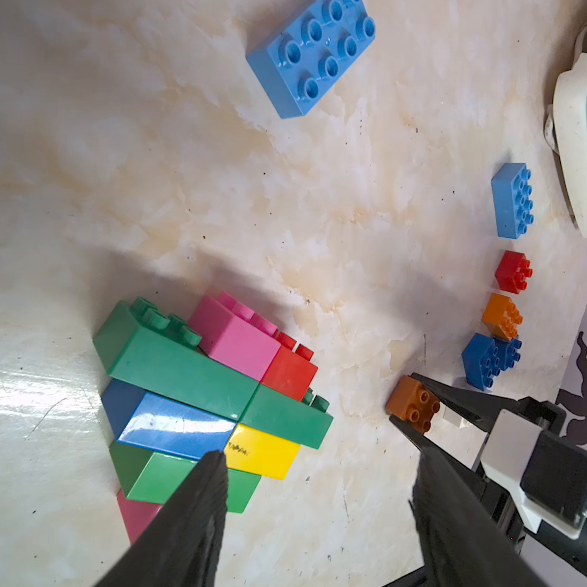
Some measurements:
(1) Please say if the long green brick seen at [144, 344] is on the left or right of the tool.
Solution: left
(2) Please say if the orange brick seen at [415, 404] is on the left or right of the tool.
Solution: right
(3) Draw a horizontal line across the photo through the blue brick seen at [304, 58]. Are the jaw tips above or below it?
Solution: below
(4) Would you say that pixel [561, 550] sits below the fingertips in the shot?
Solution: yes
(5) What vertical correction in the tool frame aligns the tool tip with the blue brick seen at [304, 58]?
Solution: 9.5 centimetres up
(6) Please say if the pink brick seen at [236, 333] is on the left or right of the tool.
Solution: left
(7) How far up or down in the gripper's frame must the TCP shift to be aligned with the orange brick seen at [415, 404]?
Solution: 13.2 centimetres down
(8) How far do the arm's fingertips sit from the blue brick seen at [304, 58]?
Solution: 15.5 centimetres
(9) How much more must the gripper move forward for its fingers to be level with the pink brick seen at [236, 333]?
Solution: 6.3 centimetres
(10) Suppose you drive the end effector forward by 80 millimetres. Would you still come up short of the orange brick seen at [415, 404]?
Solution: yes
